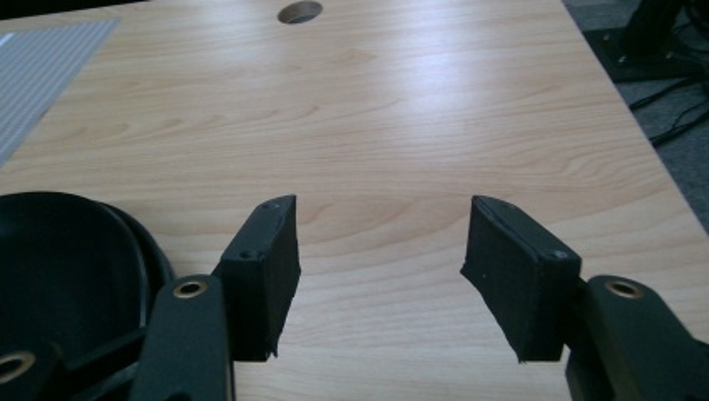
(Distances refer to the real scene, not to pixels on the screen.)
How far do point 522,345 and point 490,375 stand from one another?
0.101 metres

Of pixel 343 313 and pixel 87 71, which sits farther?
pixel 87 71

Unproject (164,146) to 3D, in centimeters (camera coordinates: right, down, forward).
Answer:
(-14.9, -4.2, 28.5)

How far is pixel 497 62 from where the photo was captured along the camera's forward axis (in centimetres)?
28.5

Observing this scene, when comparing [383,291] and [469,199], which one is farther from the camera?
[469,199]

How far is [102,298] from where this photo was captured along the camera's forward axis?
181mm

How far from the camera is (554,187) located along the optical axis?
0.211 meters

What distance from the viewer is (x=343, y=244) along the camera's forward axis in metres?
0.208

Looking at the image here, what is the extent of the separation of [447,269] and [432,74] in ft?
0.555

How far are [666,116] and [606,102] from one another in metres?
1.191

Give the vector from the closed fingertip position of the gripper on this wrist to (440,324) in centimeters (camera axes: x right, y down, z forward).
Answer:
(3.3, 5.4, 6.2)

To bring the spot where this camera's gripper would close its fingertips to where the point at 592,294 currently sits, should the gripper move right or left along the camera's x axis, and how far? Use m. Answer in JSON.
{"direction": "right", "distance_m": 0.033}

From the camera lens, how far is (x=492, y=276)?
87 mm

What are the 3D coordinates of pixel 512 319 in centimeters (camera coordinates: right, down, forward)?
(3.4, 2.6, 7.8)

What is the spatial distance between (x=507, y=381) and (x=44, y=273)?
242 millimetres

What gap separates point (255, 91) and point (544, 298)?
292mm

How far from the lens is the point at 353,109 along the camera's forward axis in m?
0.277

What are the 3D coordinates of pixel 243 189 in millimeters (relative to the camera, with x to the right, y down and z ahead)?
(-75, -7, 245)

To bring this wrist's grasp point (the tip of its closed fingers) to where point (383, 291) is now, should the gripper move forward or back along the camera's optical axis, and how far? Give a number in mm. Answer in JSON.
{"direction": "forward", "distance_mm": 77}

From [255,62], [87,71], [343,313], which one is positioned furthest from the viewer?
[87,71]

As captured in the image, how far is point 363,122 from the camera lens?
0.875ft

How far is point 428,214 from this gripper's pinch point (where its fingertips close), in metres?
0.106

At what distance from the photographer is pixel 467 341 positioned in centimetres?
16.9

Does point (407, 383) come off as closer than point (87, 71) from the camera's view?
Yes

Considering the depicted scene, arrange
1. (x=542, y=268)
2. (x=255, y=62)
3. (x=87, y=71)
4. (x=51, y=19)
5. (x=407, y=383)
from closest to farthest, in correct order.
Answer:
(x=542, y=268) → (x=407, y=383) → (x=255, y=62) → (x=87, y=71) → (x=51, y=19)

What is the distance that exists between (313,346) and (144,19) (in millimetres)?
452

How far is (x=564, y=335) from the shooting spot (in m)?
0.071
